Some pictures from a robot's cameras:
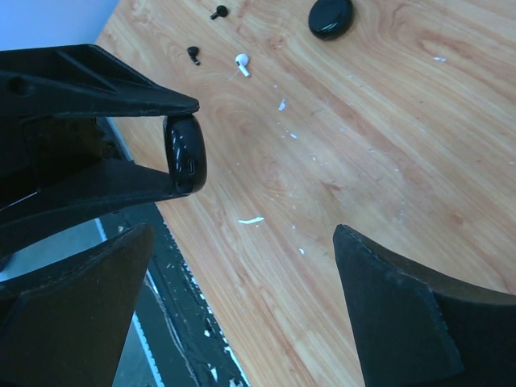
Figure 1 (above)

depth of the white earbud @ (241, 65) 15.5 in.
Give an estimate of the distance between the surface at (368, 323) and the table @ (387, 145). 8.7 in.
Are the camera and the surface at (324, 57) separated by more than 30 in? No.
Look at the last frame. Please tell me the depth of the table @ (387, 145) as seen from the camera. 11.4 in.
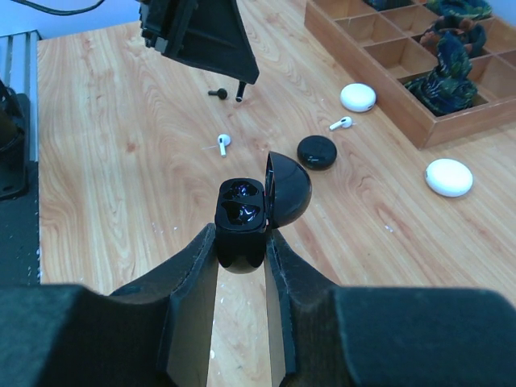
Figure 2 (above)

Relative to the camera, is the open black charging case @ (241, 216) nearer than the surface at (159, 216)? Yes.
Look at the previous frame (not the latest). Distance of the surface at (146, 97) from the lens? 6.4 in.
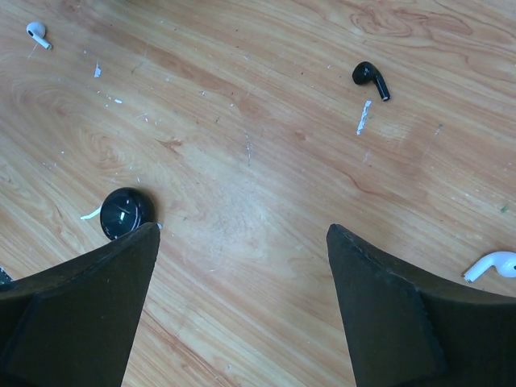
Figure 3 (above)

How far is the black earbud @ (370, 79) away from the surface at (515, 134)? 3.9 in.
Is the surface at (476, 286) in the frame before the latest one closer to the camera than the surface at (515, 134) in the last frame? No.
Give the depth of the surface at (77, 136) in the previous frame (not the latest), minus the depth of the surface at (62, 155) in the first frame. 9.3 in.
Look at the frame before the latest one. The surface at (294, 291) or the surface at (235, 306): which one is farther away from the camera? The surface at (235, 306).
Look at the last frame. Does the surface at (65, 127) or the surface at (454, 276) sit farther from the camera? The surface at (65, 127).
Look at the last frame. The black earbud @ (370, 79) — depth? 8.8 in.
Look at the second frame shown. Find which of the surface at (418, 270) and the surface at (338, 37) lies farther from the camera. The surface at (338, 37).
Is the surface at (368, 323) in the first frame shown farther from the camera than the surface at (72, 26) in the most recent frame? No.
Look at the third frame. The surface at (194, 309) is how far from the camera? 10.0 in.
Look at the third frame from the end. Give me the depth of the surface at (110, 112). 6.1 in.
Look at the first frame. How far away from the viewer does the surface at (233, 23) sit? 16.9 in.
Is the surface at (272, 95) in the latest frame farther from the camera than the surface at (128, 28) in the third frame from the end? No.
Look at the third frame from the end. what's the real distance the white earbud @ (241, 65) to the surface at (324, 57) 4.2 in.
